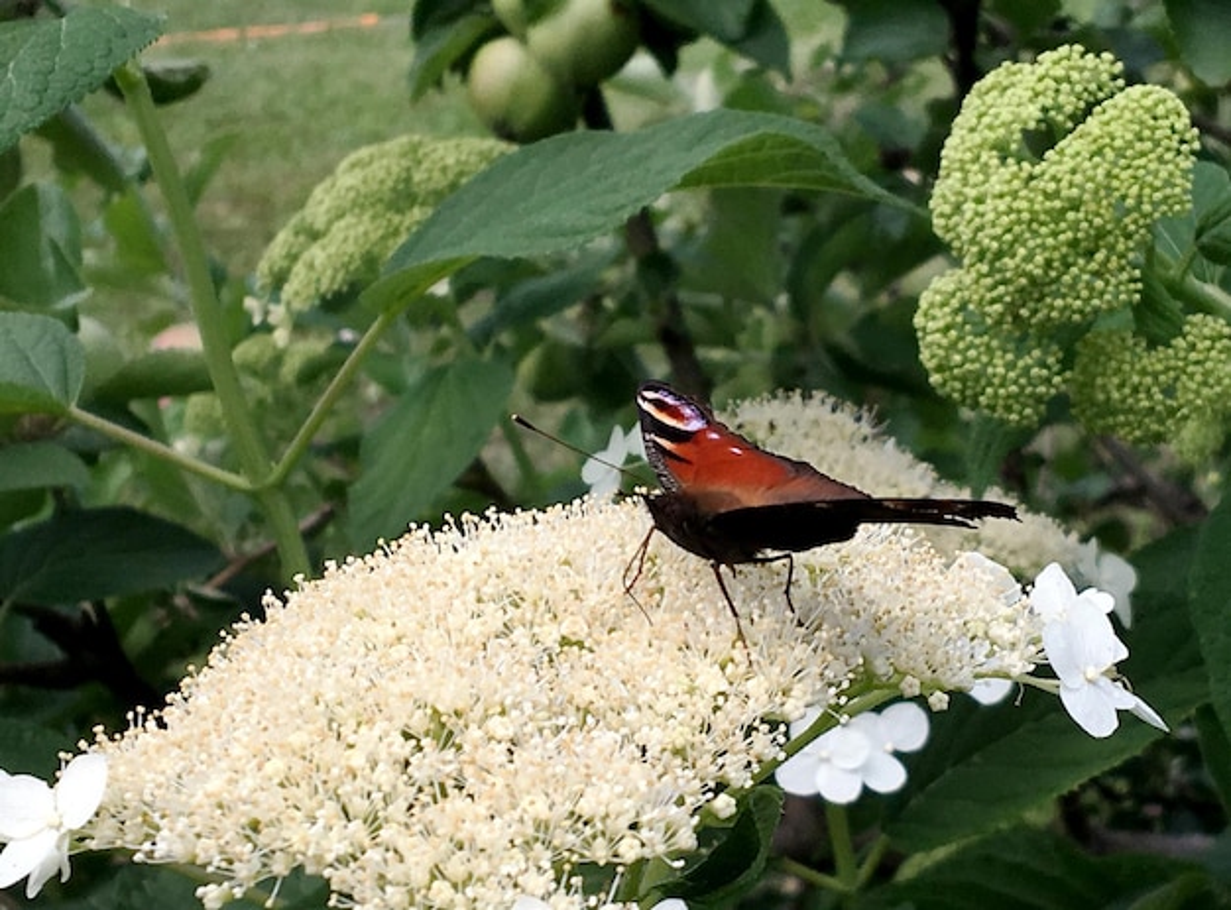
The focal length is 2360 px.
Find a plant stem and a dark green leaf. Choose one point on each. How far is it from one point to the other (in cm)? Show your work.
Plant stem: pixel (211, 325), depth ≈ 43.7 cm
Dark green leaf: pixel (612, 189), depth ≈ 39.8 cm
Gap across the image ≈ 7.7 cm
Depth gap = 43.7 - 39.8 = 3.9 cm
Straight-line distance = √(gap across the image² + depth gap²) = √(7.7² + 3.9²) = 8.6 cm
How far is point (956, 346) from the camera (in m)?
0.398
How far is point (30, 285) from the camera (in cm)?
48.3
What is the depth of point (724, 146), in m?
0.387
